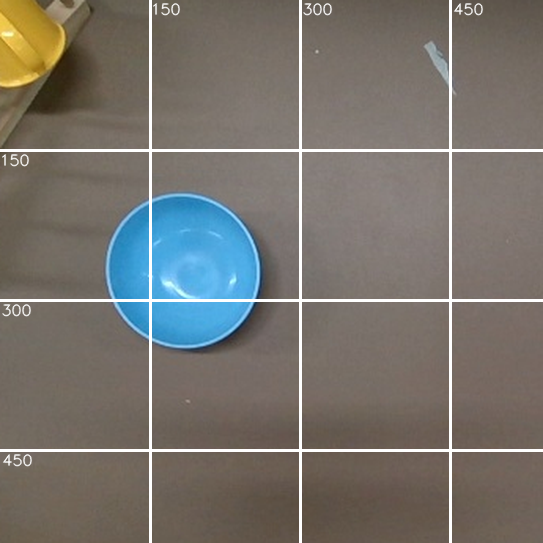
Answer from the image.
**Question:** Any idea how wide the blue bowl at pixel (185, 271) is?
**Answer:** around 13.5 cm

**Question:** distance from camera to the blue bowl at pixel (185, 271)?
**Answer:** around 56.9 cm

